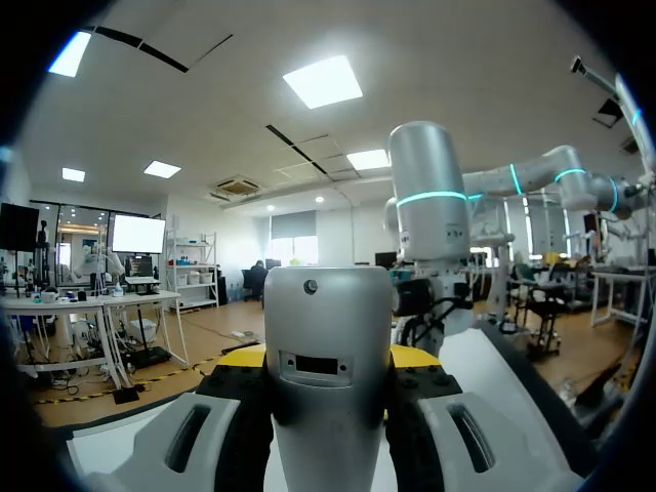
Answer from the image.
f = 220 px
What is the Euclidean distance between the point at <437, 229> and the point at <354, 239>? Measure in centimeters. Answer: 498 cm
Of the point at <437, 229> and the point at <475, 167>, which sits deeper in the scene? Answer: the point at <475, 167>
I want to know how far the point at <459, 112> is from the camera. Measure in centimeters. Answer: 179 cm
I'm checking: the point at <196, 235> further than 590 cm from the camera? Yes or no? Answer: no
